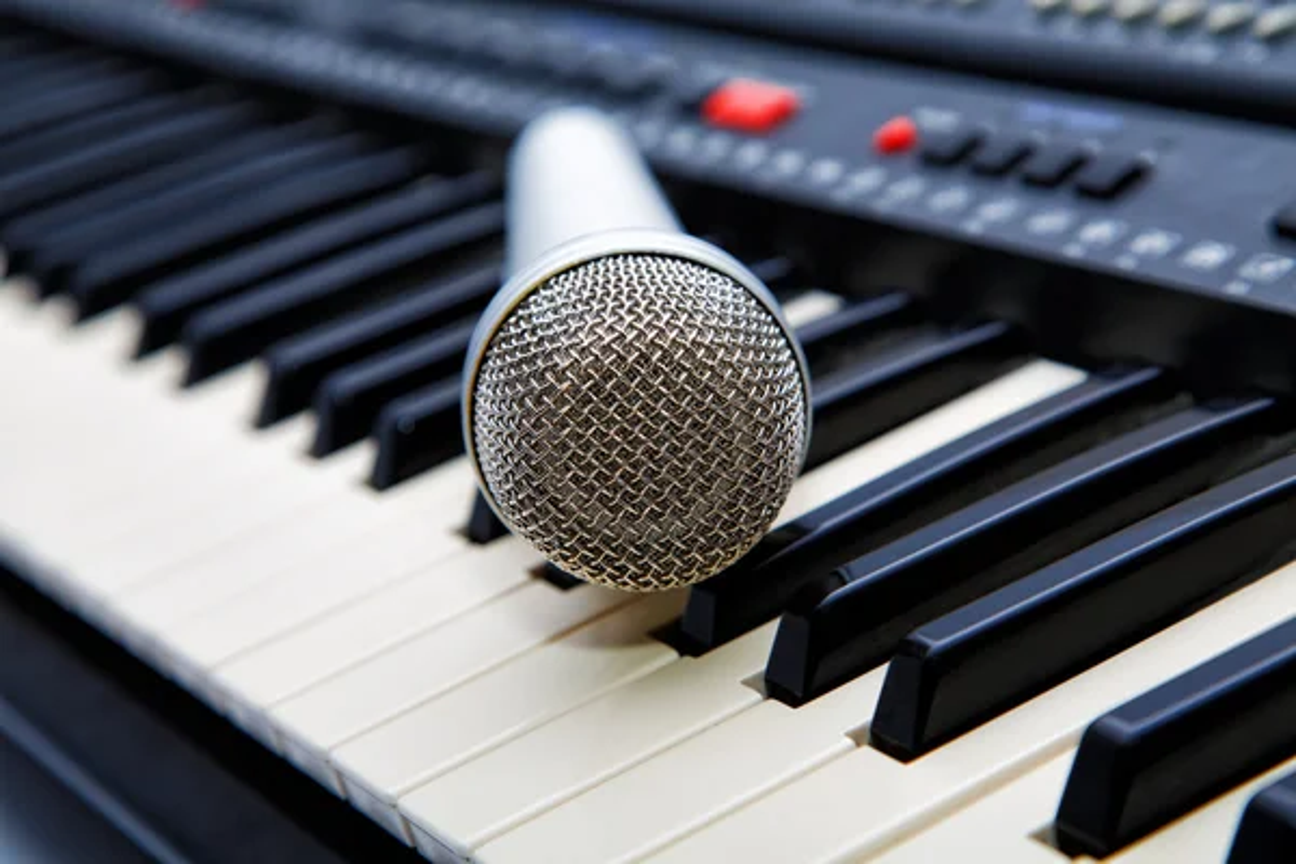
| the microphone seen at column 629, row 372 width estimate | 4.7 cm. |
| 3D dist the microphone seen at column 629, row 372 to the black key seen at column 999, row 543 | 6.7 cm. |
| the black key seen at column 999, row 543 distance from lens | 38.8 cm. |
